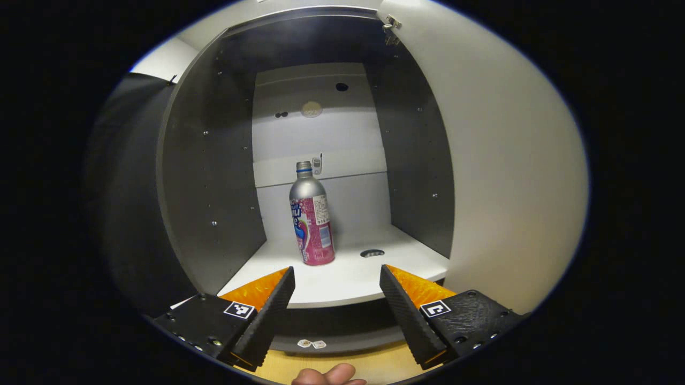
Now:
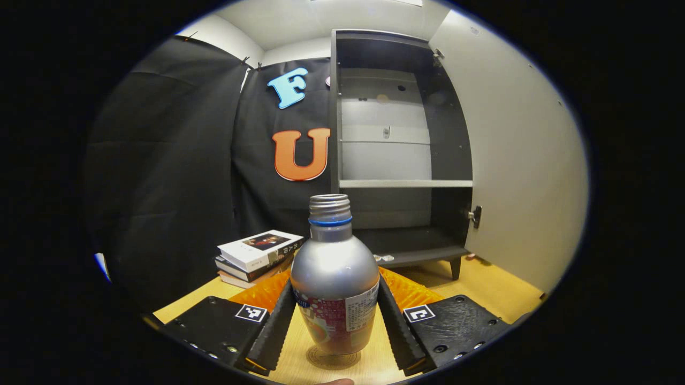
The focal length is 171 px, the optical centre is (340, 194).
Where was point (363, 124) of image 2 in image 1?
[283, 156]
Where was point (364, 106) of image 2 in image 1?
[283, 126]
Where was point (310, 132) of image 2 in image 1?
hidden
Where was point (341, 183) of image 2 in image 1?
hidden
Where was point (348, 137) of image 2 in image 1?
[262, 179]
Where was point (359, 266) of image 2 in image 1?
moved
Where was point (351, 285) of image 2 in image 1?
moved
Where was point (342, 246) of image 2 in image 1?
moved
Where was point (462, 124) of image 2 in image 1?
[444, 153]
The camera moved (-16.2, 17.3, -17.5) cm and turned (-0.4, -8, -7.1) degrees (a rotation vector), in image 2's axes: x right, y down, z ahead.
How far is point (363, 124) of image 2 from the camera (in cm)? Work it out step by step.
Same point in image 1: (283, 156)
Lens distortion: too large to triangulate
Depth ≈ 59.9 cm
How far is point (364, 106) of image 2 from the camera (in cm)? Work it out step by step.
Same point in image 1: (283, 126)
Lens distortion: too large to triangulate
Depth ≈ 59.4 cm
